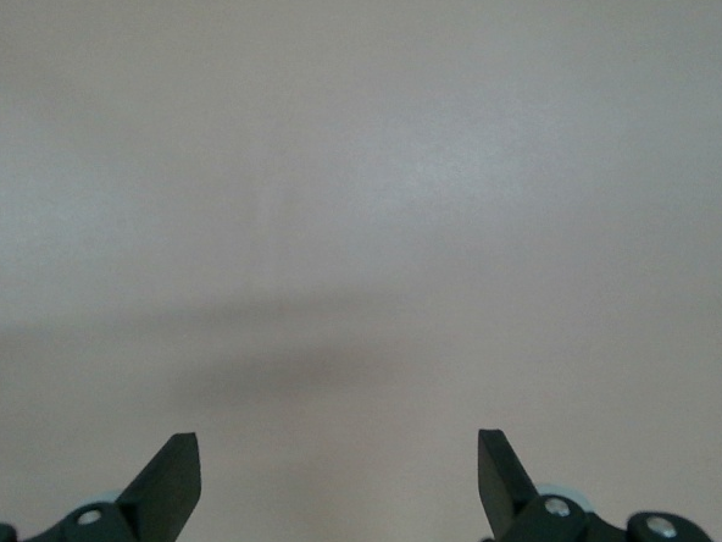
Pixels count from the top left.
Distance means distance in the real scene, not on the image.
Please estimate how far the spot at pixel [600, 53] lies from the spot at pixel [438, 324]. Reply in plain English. Close to 39.2cm.
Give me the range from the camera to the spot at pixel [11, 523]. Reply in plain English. It's about 65.6cm away.
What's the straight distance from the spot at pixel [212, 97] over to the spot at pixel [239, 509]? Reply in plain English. 54.6cm or so.
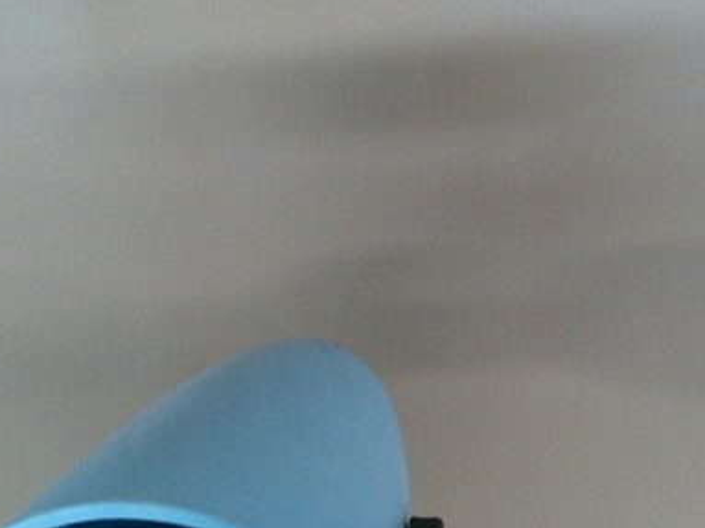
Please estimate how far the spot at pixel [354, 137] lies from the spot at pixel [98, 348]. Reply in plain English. Close to 17.6cm.
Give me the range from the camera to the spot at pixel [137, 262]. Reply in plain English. It's about 34.8cm away.
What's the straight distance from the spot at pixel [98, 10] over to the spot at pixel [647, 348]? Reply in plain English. 26.8cm or so.
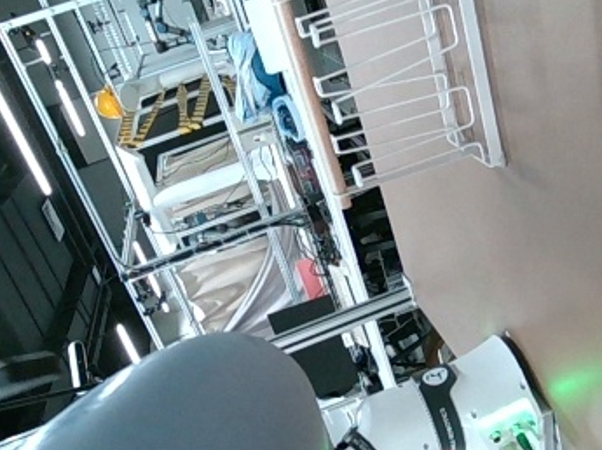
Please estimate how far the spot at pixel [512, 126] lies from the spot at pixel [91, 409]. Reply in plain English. Close to 62.6cm.
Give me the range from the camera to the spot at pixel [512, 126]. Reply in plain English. It's about 68.9cm away.
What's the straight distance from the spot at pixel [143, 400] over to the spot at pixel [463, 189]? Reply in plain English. 83.6cm or so.
